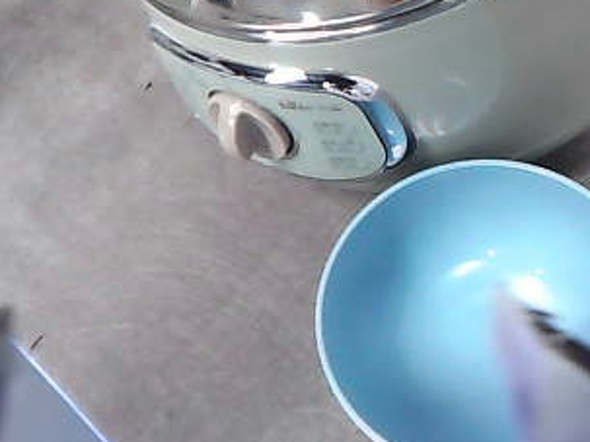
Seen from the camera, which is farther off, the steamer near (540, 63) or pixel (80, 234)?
Pixel (80, 234).
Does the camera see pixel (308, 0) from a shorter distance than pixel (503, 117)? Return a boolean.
False
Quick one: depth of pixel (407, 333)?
0.375 metres.
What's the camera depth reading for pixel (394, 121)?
0.331 metres.
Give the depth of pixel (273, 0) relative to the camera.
0.439 metres.
